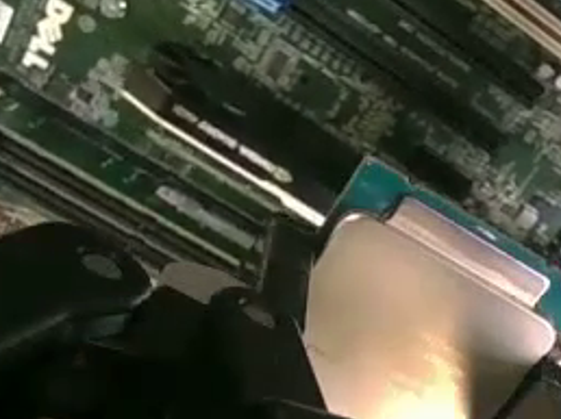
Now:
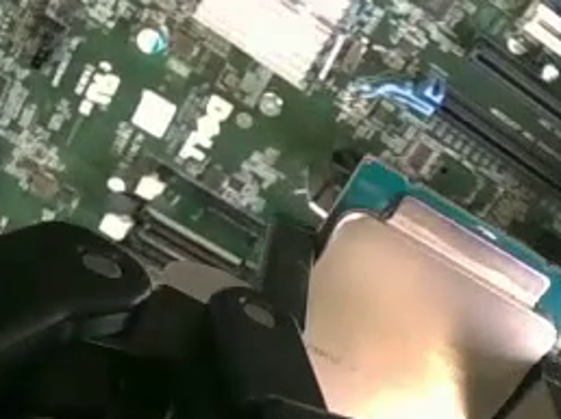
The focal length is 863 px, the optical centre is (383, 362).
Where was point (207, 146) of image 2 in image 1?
[50, 52]
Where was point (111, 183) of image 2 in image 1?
out of view
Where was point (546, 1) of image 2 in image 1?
out of view
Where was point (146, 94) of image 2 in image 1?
out of view
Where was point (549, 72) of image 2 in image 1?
out of view
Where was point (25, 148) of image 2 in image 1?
out of view
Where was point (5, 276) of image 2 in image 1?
on the gripper
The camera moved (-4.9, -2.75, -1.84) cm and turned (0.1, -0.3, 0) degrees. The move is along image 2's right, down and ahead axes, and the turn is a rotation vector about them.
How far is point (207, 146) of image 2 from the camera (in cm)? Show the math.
In image 1: (50, 52)
Lens distortion: small
Corrected for the turn = (50, 52) rotated by (-0.1, 0.3, 0) degrees = (55, 54)
Shift in x = 55 - 207 = -152 px
Pixels from centre = 55 - 383 = -328 px
Depth = (focal length * move right - pixels from centre * move ahead) / shift = (863 * (-4.9) - (-328) * (-1.84)) / (-152) = (-4228.7 - 603.52) / (-152) = -4832.22 / (-152) = 31.8 cm
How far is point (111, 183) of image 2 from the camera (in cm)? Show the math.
In image 1: out of view, so can't triangulate
Depth by eye ≈ 31.4 cm
